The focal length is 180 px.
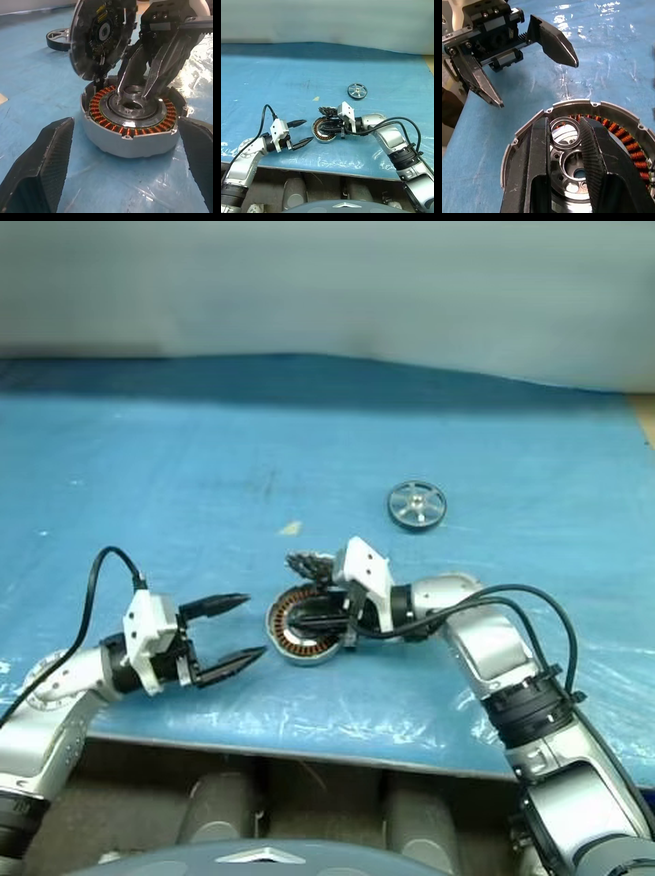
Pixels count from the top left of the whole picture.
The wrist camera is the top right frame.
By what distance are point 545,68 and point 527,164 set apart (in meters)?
0.195

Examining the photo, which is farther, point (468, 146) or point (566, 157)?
point (468, 146)

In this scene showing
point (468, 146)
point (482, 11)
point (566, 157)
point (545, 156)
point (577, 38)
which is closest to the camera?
point (545, 156)

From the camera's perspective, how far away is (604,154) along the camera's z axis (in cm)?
6.6

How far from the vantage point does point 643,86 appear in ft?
0.611

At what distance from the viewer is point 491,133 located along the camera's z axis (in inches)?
7.20

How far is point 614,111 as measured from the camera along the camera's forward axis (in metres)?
0.125

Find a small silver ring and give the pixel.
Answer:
[564,134]

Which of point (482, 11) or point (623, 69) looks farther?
point (623, 69)

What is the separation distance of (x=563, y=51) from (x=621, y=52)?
0.420 ft

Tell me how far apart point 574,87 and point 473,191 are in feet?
0.475

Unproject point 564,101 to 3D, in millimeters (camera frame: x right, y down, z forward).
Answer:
(12, -3, 136)

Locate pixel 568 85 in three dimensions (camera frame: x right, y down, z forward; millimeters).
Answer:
(24, -25, 209)

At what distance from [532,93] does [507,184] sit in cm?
16.0

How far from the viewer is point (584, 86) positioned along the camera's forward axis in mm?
202

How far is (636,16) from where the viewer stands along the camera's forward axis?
0.996 feet

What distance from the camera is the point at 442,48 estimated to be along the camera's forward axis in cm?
14.5

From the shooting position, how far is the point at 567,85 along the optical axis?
210mm
